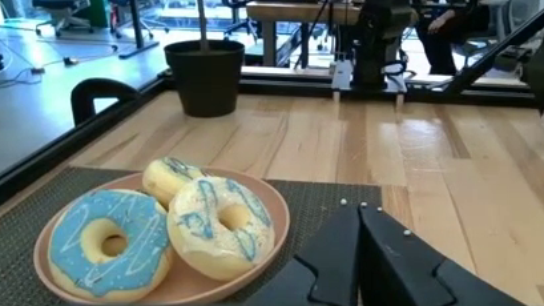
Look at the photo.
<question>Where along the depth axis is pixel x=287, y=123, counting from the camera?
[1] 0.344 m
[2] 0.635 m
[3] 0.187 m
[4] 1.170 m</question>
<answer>2</answer>
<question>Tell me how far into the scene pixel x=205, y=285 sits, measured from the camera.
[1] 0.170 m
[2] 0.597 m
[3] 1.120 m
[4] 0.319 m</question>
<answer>4</answer>
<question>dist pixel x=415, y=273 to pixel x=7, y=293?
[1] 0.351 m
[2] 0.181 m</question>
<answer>1</answer>
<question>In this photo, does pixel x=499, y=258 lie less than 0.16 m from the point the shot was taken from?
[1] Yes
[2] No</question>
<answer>2</answer>
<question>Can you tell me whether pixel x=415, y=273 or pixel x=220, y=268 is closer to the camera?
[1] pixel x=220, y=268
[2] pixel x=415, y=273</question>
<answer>2</answer>
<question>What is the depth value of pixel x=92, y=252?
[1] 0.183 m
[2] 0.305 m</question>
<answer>2</answer>
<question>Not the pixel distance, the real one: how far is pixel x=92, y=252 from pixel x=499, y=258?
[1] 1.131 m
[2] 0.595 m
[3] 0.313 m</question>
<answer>3</answer>
